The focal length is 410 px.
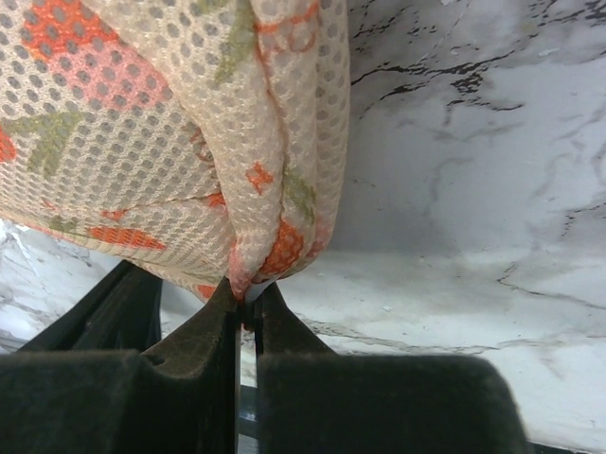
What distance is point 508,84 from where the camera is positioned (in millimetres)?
87

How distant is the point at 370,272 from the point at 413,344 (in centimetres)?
4.7

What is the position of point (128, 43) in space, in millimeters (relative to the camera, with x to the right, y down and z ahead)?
(-32, -34, 73)

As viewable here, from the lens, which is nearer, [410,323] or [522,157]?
[522,157]

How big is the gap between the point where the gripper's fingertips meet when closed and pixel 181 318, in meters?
0.124

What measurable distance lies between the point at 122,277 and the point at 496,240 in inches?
6.20

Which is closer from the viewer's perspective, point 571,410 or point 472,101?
point 472,101

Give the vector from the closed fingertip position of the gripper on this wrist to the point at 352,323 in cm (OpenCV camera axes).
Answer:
(4.0, 2.3, 3.2)

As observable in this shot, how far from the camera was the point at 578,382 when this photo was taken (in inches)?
6.02

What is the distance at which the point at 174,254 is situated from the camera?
4.96 inches

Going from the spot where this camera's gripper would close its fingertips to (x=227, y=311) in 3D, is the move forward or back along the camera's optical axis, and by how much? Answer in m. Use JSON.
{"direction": "back", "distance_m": 0.045}

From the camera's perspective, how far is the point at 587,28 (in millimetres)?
76

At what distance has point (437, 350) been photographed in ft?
0.561

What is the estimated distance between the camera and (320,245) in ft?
0.390

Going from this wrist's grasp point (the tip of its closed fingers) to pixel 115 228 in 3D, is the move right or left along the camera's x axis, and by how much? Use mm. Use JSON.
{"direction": "left", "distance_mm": 36}

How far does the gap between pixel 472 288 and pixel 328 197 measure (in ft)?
0.206

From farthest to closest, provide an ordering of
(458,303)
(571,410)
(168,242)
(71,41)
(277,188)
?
1. (571,410)
2. (458,303)
3. (168,242)
4. (277,188)
5. (71,41)

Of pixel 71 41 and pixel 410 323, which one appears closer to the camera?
pixel 71 41

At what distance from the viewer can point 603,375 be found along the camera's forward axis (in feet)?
0.476

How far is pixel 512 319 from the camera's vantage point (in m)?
0.140

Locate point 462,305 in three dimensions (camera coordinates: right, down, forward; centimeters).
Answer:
(5.4, 2.7, 14.4)

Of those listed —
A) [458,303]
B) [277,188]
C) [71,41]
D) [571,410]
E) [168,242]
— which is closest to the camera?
[71,41]

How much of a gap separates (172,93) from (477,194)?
7.9 cm

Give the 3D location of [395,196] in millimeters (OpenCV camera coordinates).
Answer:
(26, -9, 119)

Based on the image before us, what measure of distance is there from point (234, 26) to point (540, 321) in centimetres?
12.8

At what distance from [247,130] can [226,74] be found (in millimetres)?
12

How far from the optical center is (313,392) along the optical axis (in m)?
0.032
